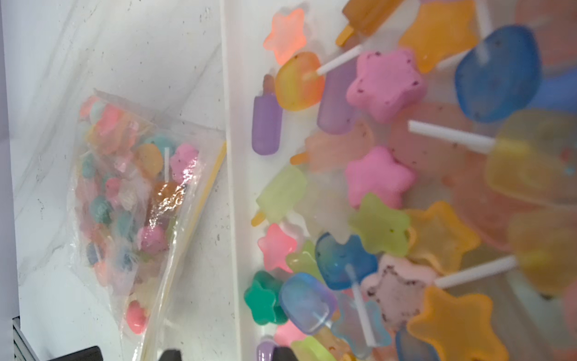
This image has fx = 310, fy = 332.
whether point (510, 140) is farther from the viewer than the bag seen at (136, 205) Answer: No
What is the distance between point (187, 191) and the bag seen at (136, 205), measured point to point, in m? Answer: The direct distance between point (187, 191) and the bag seen at (136, 205) works out to 0.046 m.
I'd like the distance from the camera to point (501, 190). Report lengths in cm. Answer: The distance between the lens and point (501, 190) is 9.4 cm.
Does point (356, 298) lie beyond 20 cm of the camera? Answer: No
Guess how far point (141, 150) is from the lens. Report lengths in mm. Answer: Point (141, 150) lies at roughly 207 mm from the camera.
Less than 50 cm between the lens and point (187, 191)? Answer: Yes
